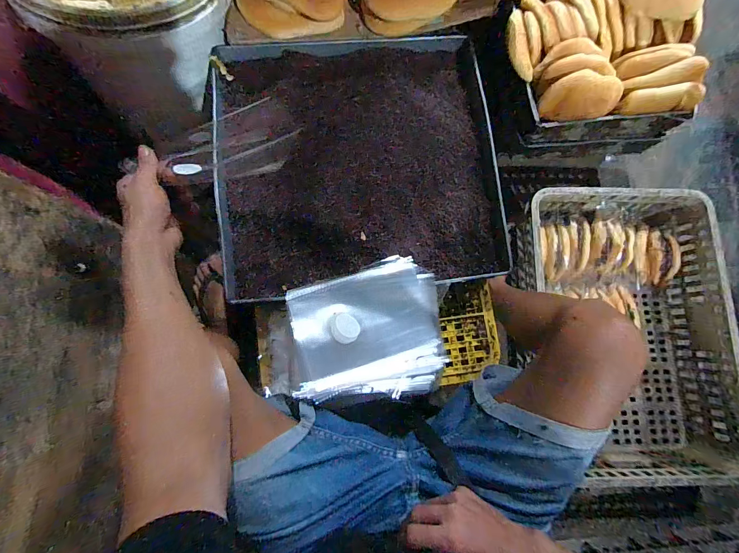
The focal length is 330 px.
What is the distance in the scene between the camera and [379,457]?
454 mm

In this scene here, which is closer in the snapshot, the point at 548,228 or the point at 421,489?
the point at 421,489

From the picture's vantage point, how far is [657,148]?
2.869ft

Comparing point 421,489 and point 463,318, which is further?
point 463,318

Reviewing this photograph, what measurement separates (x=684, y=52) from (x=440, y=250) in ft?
2.05

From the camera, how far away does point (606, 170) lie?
2.998 feet

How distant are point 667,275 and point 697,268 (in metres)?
0.05

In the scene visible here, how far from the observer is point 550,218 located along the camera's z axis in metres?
0.76

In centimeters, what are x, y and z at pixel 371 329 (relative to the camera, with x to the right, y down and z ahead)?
(0.3, 8.1, 50.3)

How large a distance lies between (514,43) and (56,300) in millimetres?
880

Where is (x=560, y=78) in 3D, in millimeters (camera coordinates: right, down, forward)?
(371, -385, 643)

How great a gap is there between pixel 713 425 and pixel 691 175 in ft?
2.08

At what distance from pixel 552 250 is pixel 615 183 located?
1.164 feet

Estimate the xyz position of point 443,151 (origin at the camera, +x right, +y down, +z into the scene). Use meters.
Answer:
(0.132, -0.224, 0.592)

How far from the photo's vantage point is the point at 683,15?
65.5cm

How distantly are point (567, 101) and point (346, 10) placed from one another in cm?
45.7

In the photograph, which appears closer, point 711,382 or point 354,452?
point 354,452

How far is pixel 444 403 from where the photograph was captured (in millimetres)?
491

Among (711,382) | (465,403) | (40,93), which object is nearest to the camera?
(465,403)

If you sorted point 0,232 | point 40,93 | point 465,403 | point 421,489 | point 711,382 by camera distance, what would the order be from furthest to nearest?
point 711,382 → point 40,93 → point 465,403 → point 421,489 → point 0,232

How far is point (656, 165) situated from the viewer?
0.90 metres

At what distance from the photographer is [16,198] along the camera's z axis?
1.179 feet

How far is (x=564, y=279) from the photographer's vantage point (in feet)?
2.57
